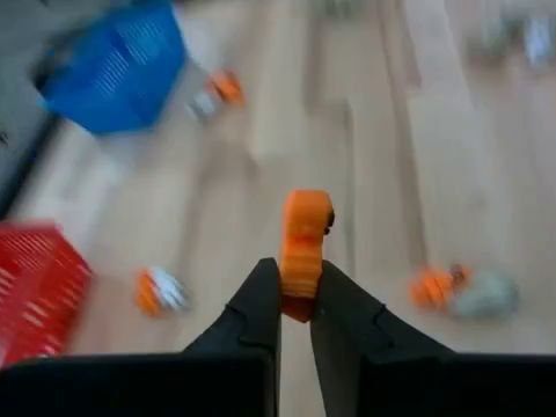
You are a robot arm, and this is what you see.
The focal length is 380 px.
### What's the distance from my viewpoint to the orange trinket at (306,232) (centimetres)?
~9.1 centimetres

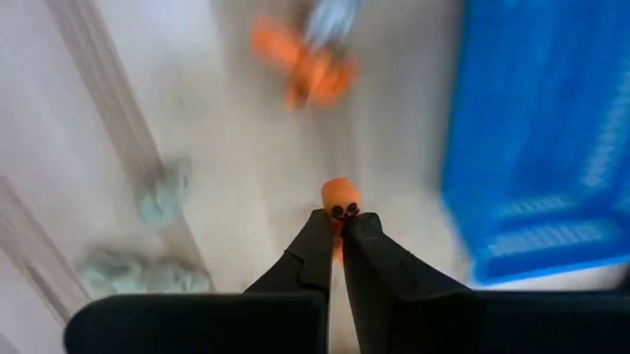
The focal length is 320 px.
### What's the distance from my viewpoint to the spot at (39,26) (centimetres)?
~13.3 centimetres

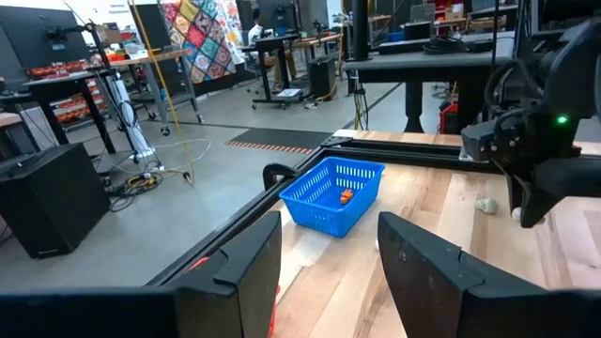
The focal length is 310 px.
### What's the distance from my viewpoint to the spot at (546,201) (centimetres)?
~34.4 centimetres

